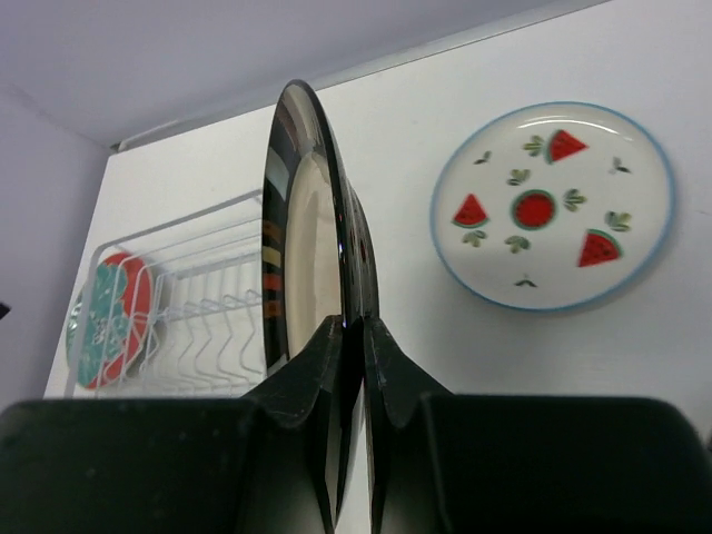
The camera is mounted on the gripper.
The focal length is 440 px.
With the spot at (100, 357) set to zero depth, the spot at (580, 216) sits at -285mm.
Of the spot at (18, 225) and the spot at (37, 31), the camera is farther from the spot at (18, 225).
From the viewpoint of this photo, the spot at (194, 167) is 708mm away.
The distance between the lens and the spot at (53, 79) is 695mm.
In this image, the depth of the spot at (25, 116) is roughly 772mm.
